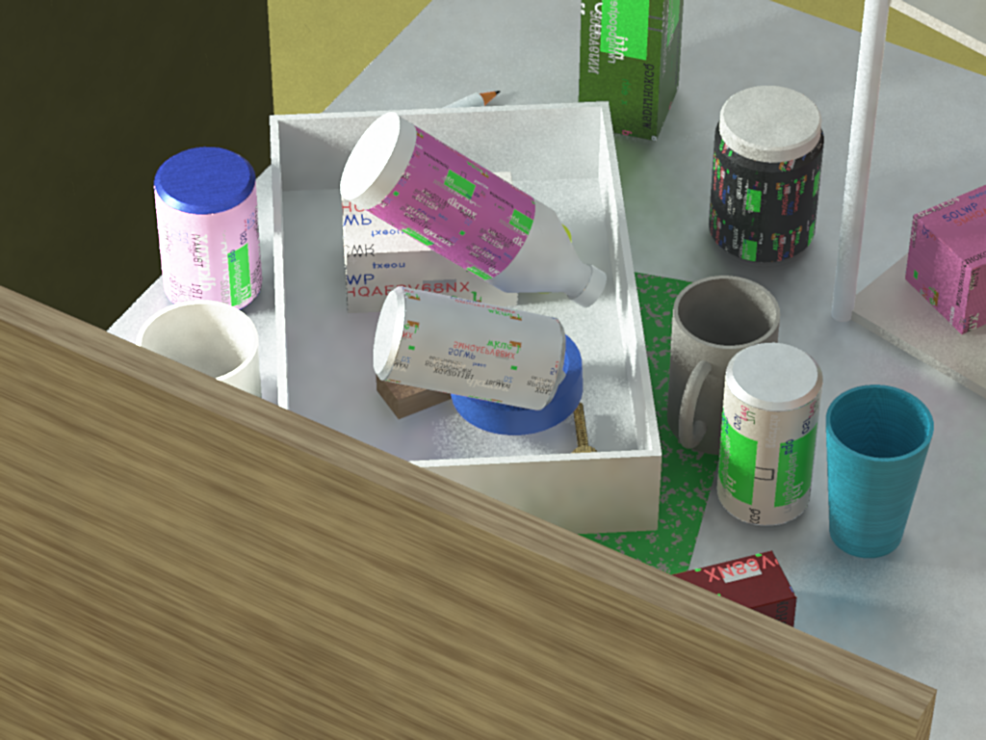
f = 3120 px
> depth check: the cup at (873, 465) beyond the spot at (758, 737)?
yep
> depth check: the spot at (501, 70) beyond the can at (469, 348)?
yep
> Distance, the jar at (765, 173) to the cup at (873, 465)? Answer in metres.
0.31
